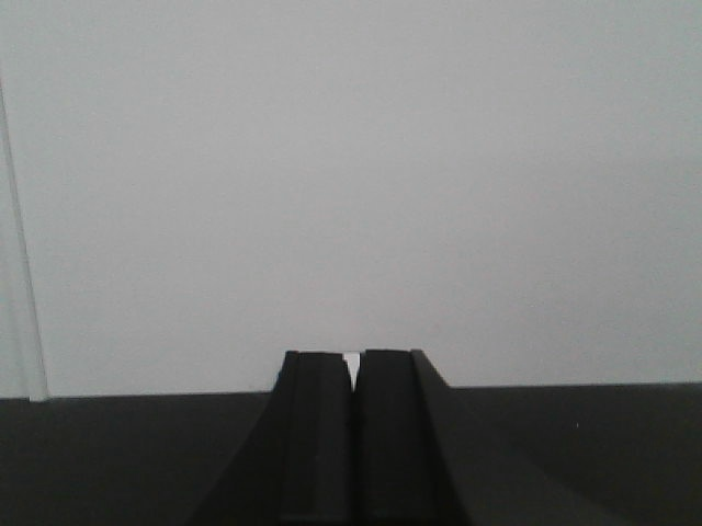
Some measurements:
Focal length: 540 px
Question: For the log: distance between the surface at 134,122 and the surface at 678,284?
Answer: approx. 88.5 centimetres

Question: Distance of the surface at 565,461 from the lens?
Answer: approx. 69.6 centimetres

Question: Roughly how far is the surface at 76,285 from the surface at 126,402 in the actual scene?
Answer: approx. 20.7 centimetres

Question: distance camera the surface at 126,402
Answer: approx. 88.5 centimetres

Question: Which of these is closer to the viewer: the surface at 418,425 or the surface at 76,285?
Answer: the surface at 418,425

